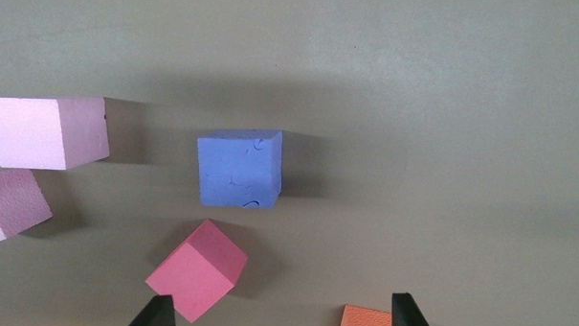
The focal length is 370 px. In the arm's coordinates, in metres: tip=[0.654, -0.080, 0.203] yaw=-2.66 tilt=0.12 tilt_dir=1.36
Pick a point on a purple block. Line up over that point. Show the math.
Purple block: pixel (24, 208)
Spot straight below the gripper: (311, 181)
Error right in the picture ~ -0.279 m
Error up in the picture ~ -0.022 m
Picture right, in the arm's axes = (cos(yaw), sin(yaw)) = (cos(-2.66), sin(-2.66)) = (-0.886, -0.463)
Picture up, in the arm's axes = (-sin(yaw), cos(yaw)) = (0.463, -0.886)
Move = error right * picture right + error up * picture up = -0.279 * (-0.886, -0.463) + (-0.022) * (0.463, -0.886) = (0.237, 0.149) m
New position = tip + move = (0.654, -0.080) + (0.237, 0.149) = (0.891, 0.069) m
Distance to move = sqrt(0.237**2 + 0.149**2) = 0.280 m
Lined up already (within 0.02 m)? 0.280 >= 0.02, so no
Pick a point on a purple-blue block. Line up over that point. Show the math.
Purple-blue block: pixel (239, 158)
Spot straight below the gripper: (311, 181)
Error right in the picture ~ -0.055 m
Error up in the picture ~ 0.035 m
Picture right, in the arm's axes = (cos(yaw), sin(yaw)) = (cos(-2.66), sin(-2.66)) = (-0.886, -0.463)
Picture up, in the arm's axes = (-sin(yaw), cos(yaw)) = (0.463, -0.886)
Move = error right * picture right + error up * picture up = -0.055 * (-0.886, -0.463) + 0.035 * (0.463, -0.886) = (0.065, -0.006) m
New position = tip + move = (0.654, -0.080) + (0.065, -0.006) = (0.719, -0.086) m
Distance to move = sqrt(0.065**2 + (-0.006)**2) = 0.065 m
Lined up already (within 0.02 m)? 0.065 >= 0.02, so no
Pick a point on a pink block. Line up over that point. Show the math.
Pink block: pixel (203, 268)
Spot straight below the gripper: (311, 181)
Error right in the picture ~ -0.093 m
Error up in the picture ~ -0.066 m
Picture right, in the arm's axes = (cos(yaw), sin(yaw)) = (cos(-2.66), sin(-2.66)) = (-0.886, -0.463)
Picture up, in the arm's axes = (-sin(yaw), cos(yaw)) = (0.463, -0.886)
Move = error right * picture right + error up * picture up = -0.093 * (-0.886, -0.463) + (-0.066) * (0.463, -0.886) = (0.052, 0.102) m
New position = tip + move = (0.654, -0.080) + (0.052, 0.102) = (0.706, 0.022) m
Distance to move = sqrt(0.052**2 + 0.102**2) = 0.114 m
Lined up already (within 0.02 m)? 0.114 >= 0.02, so no
